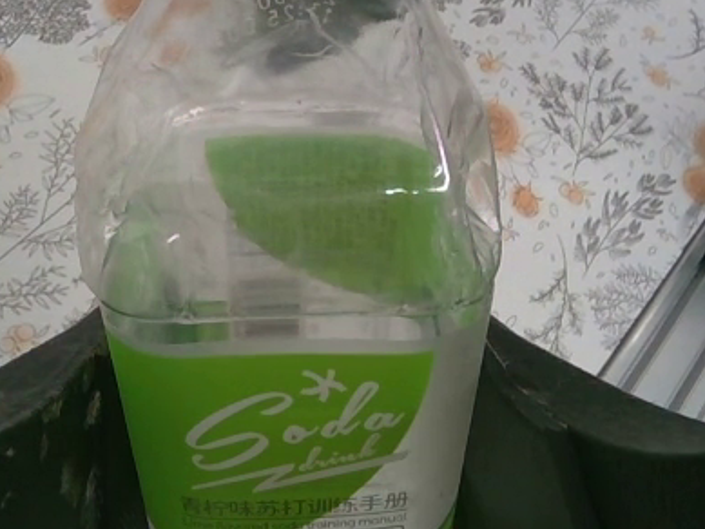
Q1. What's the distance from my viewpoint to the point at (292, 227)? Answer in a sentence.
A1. I'd say 82 millimetres.

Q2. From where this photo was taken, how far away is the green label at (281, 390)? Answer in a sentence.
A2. The camera is 88 millimetres from the green label at (281, 390).

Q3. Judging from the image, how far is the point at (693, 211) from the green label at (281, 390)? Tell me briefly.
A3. About 491 millimetres apart.

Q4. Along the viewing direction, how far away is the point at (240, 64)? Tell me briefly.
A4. Roughly 81 millimetres.

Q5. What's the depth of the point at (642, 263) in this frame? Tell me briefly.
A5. Looks like 483 millimetres.

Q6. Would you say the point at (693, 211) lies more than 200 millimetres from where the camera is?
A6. yes

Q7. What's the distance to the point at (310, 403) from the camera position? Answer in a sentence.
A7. That's 90 millimetres.

